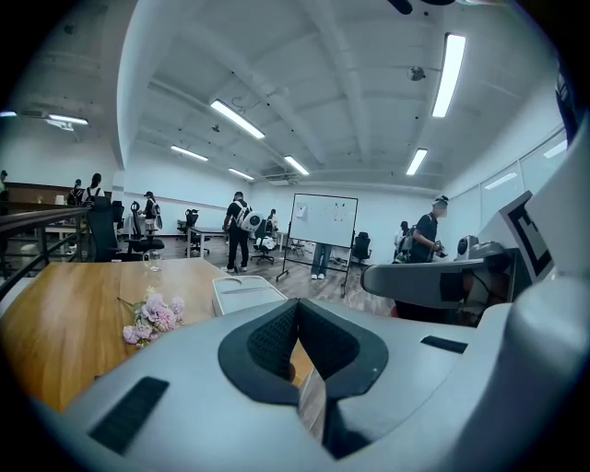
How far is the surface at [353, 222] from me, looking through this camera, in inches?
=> 96.2 inches.
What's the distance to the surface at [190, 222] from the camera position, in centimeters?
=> 329.7 centimeters.
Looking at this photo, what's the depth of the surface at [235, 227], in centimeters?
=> 277.5 centimeters.
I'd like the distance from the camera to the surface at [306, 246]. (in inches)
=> 200.3 inches.
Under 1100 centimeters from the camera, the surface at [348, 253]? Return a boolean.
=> True
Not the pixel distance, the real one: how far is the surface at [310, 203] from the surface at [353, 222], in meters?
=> 0.916 meters.
